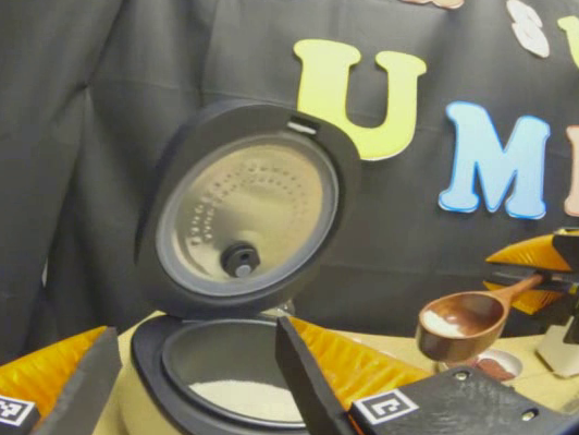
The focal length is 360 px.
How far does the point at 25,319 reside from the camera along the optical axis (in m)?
0.619

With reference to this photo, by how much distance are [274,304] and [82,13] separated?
0.894m

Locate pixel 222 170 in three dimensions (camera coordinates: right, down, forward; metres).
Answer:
(-0.064, -0.051, 0.328)

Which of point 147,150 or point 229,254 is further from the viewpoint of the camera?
point 147,150

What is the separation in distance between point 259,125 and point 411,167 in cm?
65.9

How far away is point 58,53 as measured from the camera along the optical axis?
59.3cm

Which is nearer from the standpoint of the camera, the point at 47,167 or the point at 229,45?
the point at 47,167

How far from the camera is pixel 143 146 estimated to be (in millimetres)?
784

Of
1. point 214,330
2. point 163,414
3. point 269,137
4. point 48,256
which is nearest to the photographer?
point 163,414

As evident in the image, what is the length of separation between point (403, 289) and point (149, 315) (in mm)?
675

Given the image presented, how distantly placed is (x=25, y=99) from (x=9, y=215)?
0.966ft

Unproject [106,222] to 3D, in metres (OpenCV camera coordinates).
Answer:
(-0.449, 0.029, 0.778)

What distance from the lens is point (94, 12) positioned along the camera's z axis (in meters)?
0.662

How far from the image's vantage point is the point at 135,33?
29.75 inches

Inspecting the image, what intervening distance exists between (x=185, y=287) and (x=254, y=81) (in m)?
0.673

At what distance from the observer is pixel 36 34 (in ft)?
1.679

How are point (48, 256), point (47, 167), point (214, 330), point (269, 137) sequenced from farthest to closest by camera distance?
point (48, 256) > point (47, 167) > point (214, 330) > point (269, 137)

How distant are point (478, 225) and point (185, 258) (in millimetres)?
824

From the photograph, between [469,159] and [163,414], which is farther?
[469,159]

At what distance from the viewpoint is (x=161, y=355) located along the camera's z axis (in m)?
0.280

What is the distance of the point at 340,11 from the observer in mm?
848

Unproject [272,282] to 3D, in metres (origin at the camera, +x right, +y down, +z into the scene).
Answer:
(-0.019, 0.097, 0.448)

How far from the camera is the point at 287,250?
447 millimetres
